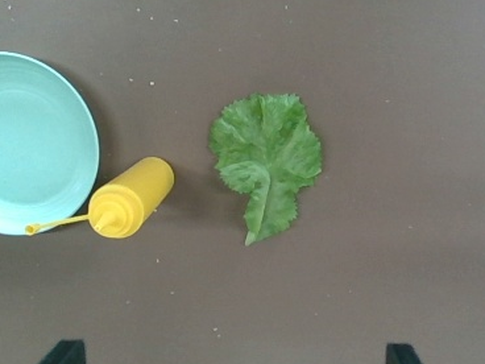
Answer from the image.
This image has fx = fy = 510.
Which lateral direction should the end effector move to get clear of the yellow squeeze bottle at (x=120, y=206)? Answer in JSON. Answer: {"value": "right"}
The yellow squeeze bottle stays where it is. Does the leaf need to be moved left or right to reach it? Answer in JSON. Answer: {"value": "left"}
From the leaf, is the yellow squeeze bottle down or up in the frame? Answer in JSON. Answer: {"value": "down"}
